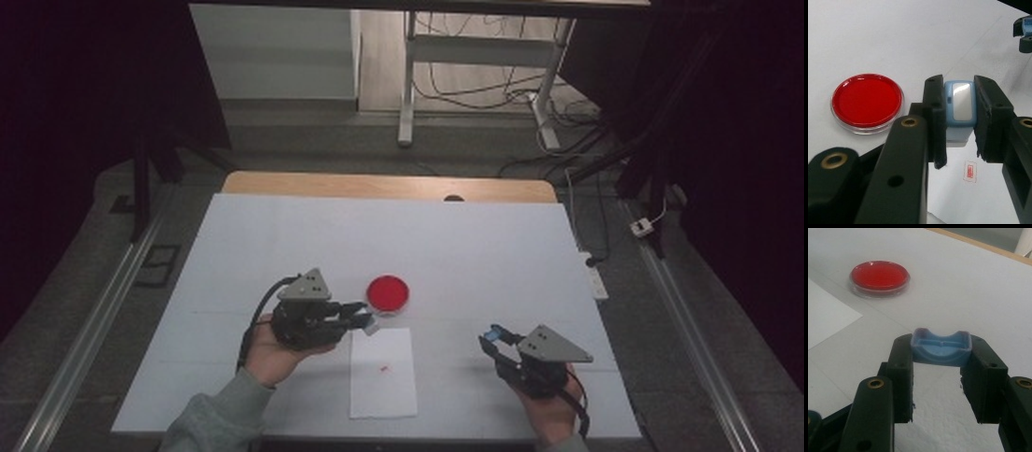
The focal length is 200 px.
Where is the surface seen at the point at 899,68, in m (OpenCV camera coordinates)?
(-0.027, -0.061, 0.289)

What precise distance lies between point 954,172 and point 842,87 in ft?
0.512

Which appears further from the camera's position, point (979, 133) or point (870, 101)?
point (870, 101)

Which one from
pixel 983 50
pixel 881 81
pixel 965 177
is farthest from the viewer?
pixel 983 50

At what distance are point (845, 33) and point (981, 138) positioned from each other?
0.298 meters

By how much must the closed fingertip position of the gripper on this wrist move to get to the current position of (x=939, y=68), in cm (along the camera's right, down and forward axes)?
(1.1, -5.9, 19.1)

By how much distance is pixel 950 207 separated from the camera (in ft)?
0.616

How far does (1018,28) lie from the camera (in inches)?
10.10

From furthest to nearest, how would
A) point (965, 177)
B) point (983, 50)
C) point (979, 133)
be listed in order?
point (983, 50) > point (965, 177) > point (979, 133)

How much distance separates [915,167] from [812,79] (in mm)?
249

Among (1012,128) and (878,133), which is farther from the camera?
(878,133)

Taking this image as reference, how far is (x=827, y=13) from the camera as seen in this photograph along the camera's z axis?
13.62 inches

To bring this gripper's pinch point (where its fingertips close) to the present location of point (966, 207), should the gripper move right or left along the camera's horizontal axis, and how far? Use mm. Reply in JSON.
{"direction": "right", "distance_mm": 26}

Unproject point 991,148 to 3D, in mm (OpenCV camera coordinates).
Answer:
(32, 17, 88)

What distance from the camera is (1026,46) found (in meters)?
0.234

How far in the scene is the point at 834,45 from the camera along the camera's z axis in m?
0.304

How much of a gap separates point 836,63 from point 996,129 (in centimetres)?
25.5

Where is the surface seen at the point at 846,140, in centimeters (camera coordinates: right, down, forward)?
(-7.5, 3.0, 22.0)

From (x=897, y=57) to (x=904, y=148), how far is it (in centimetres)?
25.4

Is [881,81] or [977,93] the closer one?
[977,93]

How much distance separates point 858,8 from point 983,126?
0.357 meters

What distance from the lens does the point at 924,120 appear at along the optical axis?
0.083 metres

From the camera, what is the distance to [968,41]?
0.343 meters

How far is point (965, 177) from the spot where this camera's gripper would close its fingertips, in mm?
126

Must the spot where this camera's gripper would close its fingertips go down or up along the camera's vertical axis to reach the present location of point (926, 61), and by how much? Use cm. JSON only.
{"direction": "up", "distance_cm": 7.1}

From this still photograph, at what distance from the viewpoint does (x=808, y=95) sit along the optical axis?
250 millimetres

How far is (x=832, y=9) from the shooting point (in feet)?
1.160
